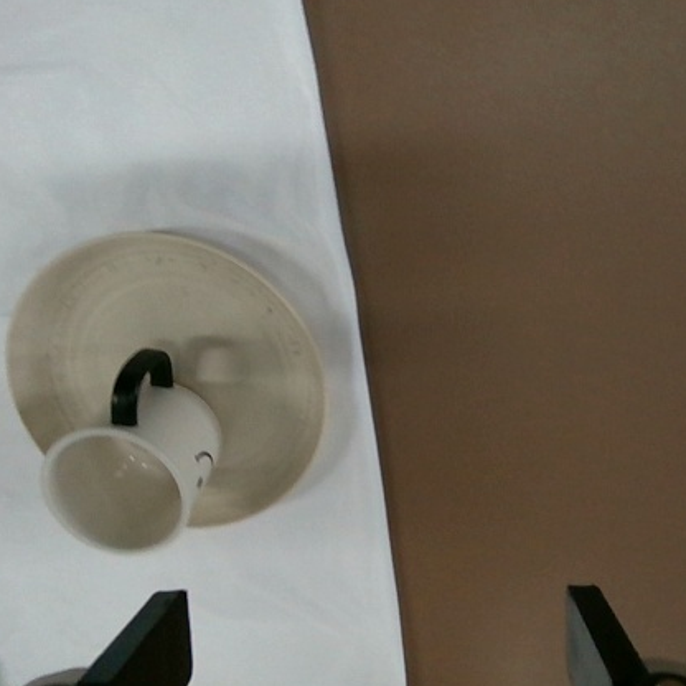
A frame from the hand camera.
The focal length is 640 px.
Which direction, right or left, would you tug the cup to get it farther from the middle of the image?
Left

If the goal is to get the cup farther from the photo's vertical midline, should I tap its right or left side?
Right

Moving the plate at pixel 122,294 away from the photo's centre by pushing: which side is the pusher on, left or right?
Right

